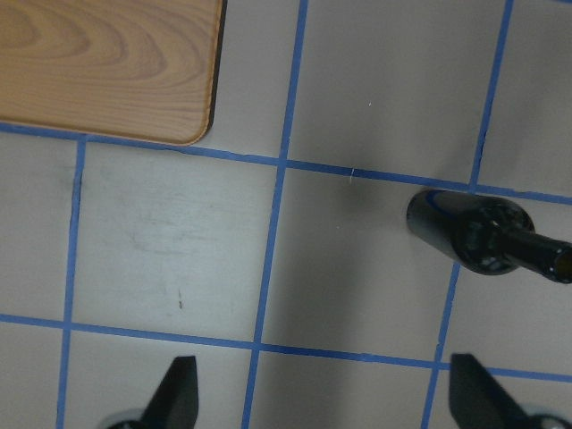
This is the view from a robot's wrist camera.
fingertips to the light-brown wood-grain tray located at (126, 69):
44.4 cm
